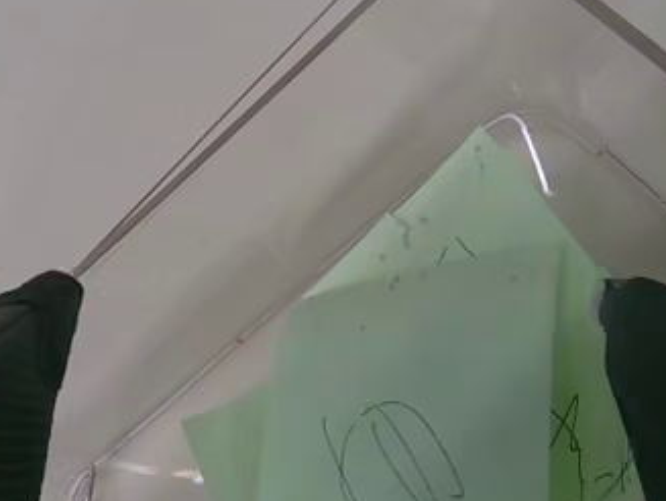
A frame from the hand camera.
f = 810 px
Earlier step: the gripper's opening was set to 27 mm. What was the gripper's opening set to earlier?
It was set to 27 mm.
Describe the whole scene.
Several pale green sheets of paper with dark handwritten marks overlap in a clear plastic container. The container sits on a light surface, and two dark gripper fingers show at the left and right edges.
Looking at this photo, what's the depth of the note at pixel column 432, row 499? Report lengths in centimeters.
12.7 centimeters
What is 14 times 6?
84
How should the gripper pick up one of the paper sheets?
Gently, by an edge, without creasing it.
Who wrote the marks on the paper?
I can't tell from the photo who made those marks.
